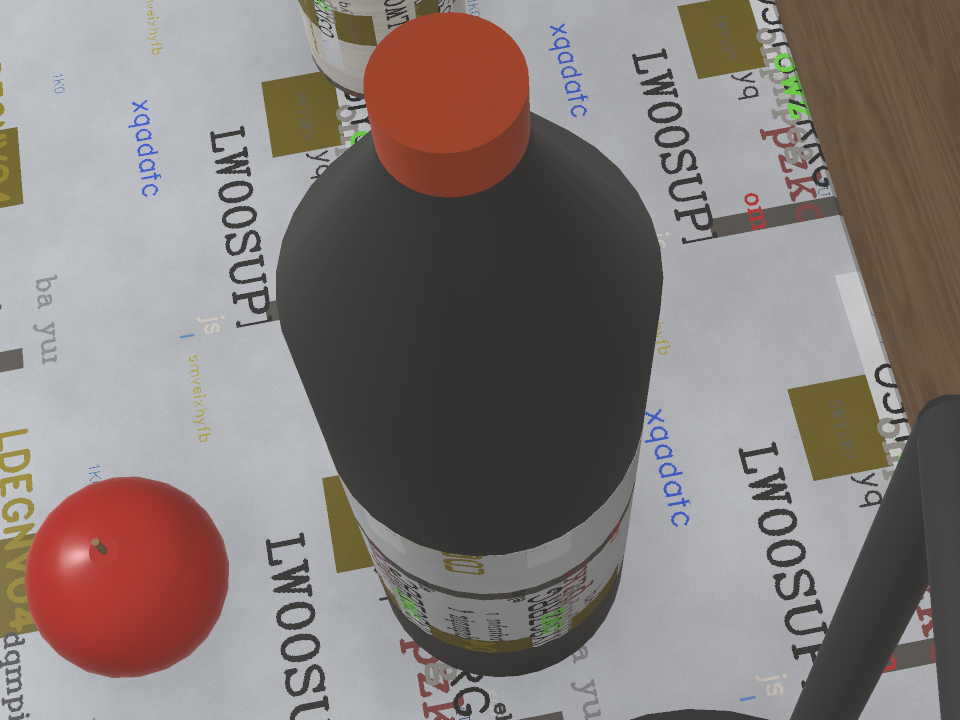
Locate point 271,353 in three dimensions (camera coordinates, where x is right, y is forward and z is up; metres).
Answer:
(-0.081, 0.601, 0.003)

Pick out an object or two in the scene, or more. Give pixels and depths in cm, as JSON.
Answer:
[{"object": "bottle", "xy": [477, 348], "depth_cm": 31.6}]

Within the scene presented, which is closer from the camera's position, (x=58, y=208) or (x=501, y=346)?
(x=501, y=346)

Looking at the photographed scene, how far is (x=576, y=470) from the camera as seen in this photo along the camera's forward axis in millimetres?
365

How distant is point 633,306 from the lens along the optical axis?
0.34m

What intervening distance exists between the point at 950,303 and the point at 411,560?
3.113ft

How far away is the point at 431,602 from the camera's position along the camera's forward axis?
18.36 inches

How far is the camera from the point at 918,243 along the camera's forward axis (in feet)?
4.27

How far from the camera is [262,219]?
62.5 cm

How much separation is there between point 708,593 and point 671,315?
110 millimetres

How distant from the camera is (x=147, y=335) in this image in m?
0.61

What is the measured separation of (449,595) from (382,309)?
0.511 feet

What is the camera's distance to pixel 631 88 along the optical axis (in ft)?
2.10

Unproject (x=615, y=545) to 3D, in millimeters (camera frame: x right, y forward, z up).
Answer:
(41, 470, -56)

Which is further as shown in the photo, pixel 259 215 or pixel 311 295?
pixel 259 215

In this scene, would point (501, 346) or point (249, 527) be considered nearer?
point (501, 346)

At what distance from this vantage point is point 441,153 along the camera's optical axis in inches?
10.78

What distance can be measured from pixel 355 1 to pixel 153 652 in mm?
246
